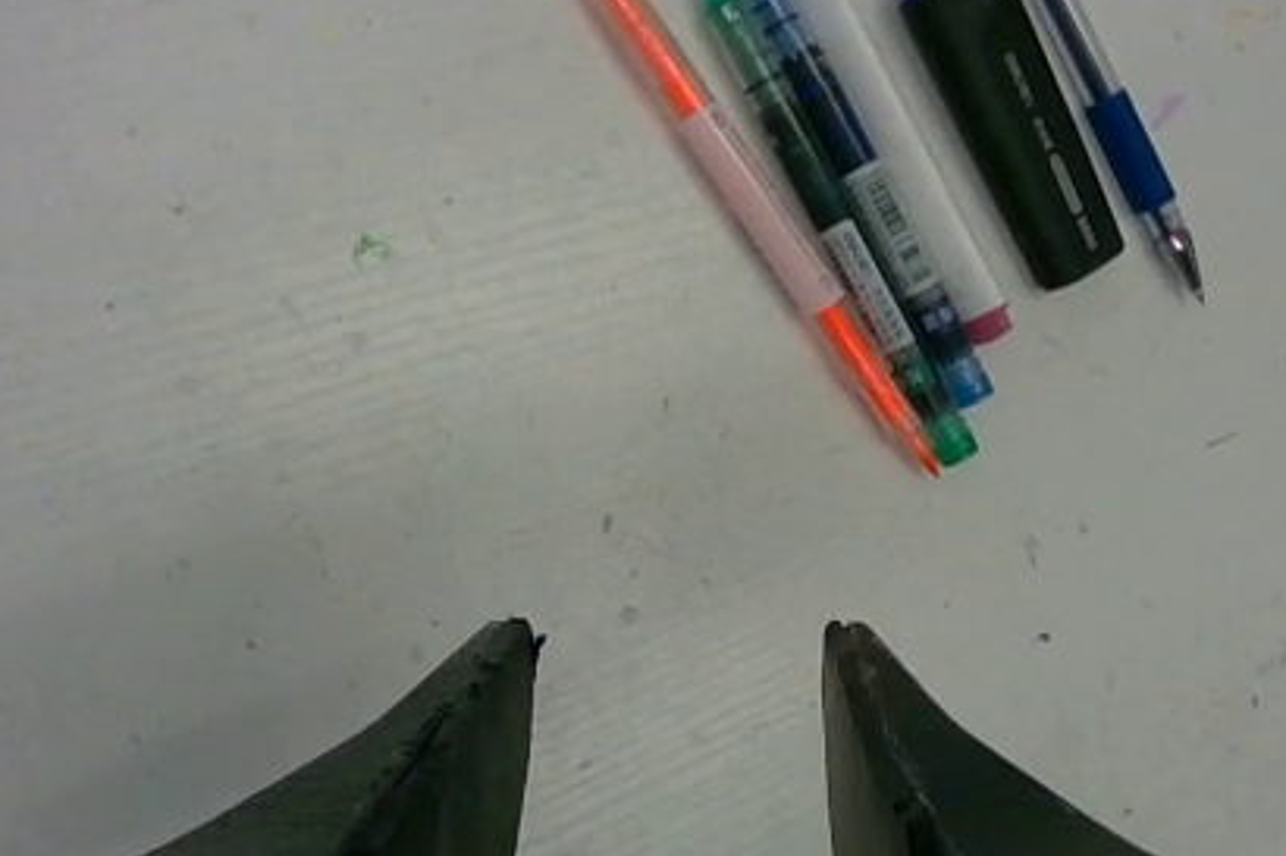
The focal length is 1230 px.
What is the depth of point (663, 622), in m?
0.25
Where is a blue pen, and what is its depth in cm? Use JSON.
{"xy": [1137, 167], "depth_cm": 29.0}
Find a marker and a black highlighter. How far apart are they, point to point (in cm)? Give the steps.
Marker: pixel (641, 39), depth ≈ 24.5 cm
Black highlighter: pixel (977, 42), depth ≈ 26.6 cm
Difference in the image plane ≈ 7.1 cm
Depth difference = 26.6 - 24.5 = 2.1 cm
Total distance = √(difference in the image plane² + depth difference²) = √(7.1² + 2.1²) = 7.4 cm
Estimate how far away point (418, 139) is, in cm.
23.4
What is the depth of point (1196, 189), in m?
0.31
